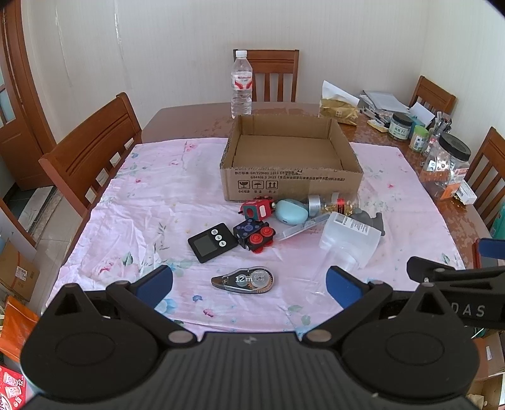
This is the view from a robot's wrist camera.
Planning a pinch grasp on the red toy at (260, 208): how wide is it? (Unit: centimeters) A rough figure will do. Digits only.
3
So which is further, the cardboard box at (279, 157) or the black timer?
cardboard box
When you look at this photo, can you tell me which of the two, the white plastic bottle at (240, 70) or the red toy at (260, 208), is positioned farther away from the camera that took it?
white plastic bottle
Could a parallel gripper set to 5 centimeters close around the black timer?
No
